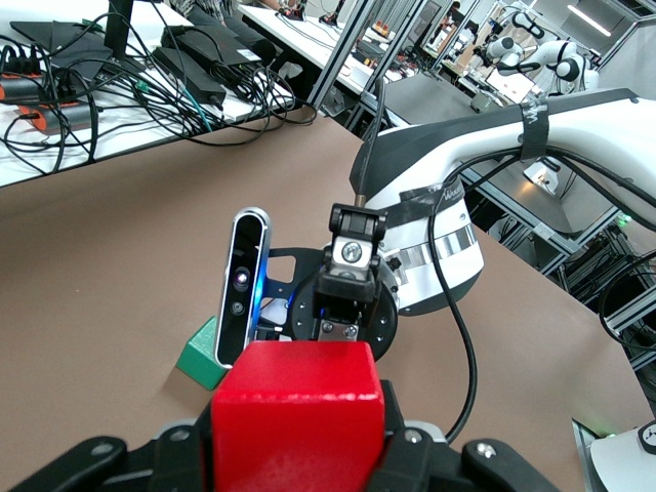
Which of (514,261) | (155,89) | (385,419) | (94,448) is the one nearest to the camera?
(94,448)

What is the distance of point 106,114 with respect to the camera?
724 millimetres

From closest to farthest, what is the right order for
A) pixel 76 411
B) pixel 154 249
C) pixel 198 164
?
pixel 76 411 → pixel 154 249 → pixel 198 164

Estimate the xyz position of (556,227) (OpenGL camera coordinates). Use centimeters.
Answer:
(109.4, 11.3, -191.9)

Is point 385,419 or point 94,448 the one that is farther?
point 385,419

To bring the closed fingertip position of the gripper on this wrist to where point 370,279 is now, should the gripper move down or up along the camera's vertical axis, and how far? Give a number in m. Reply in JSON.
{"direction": "up", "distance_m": 0.046}

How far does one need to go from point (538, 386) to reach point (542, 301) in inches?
15.82

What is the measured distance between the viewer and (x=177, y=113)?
2.783 feet

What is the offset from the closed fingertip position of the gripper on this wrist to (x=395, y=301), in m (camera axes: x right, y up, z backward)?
(0.067, 0.016, -0.189)

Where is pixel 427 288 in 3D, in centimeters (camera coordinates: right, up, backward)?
(9.2, -3.6, -37.7)

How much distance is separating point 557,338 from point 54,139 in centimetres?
115.4

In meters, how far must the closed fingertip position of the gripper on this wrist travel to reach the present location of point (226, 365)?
0.195

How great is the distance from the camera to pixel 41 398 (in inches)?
14.30

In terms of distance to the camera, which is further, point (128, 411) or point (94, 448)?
point (128, 411)

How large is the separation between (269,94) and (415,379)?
0.944 meters

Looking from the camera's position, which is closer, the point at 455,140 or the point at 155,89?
the point at 455,140

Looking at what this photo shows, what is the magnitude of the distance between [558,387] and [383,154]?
2.408 feet

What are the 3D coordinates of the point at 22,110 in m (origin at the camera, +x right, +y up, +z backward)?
(-0.483, 0.219, -0.615)

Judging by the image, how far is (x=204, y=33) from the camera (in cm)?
112.5

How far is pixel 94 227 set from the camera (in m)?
0.533

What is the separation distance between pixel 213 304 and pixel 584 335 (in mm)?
1054

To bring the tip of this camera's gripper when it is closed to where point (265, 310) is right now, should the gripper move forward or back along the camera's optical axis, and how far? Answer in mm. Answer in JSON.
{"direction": "forward", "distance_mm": 172}

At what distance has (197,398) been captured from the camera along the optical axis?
43.7 centimetres

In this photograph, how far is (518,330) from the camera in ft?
3.053

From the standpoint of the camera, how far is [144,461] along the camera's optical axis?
109 millimetres

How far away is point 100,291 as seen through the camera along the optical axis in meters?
0.470

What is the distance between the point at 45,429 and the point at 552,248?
2222 mm
